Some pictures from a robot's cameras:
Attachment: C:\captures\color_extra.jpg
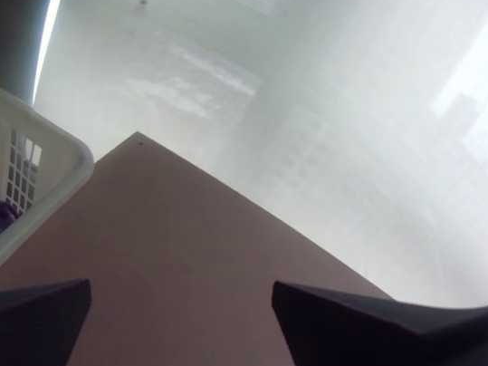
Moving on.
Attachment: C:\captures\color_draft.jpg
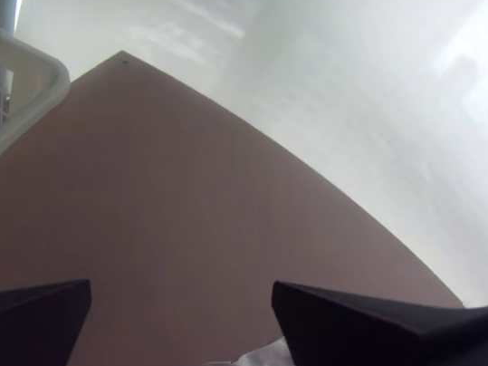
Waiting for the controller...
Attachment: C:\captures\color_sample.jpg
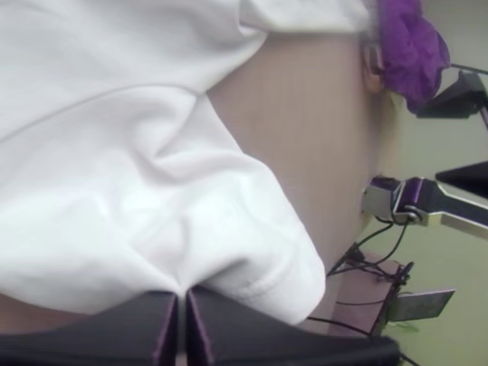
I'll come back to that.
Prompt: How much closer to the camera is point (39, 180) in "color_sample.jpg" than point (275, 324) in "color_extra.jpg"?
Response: 9.3 inches.

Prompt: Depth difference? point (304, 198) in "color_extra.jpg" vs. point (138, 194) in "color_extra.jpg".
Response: About 9.1 inches.

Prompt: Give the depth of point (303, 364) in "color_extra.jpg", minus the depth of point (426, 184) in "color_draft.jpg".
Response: -19.1 inches.

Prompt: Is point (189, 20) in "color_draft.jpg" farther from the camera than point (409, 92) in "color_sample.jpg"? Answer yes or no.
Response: Yes.

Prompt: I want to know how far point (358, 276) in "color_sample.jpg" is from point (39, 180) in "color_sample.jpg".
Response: About 39.6 inches.

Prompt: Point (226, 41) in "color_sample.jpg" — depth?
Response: About 8.3 inches.

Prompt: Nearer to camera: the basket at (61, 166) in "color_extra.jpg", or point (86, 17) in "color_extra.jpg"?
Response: The basket at (61, 166) in "color_extra.jpg".

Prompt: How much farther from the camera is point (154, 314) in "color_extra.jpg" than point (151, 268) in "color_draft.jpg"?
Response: 1.9 inches.

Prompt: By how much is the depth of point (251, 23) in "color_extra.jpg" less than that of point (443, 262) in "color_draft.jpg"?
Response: 6.4 inches.

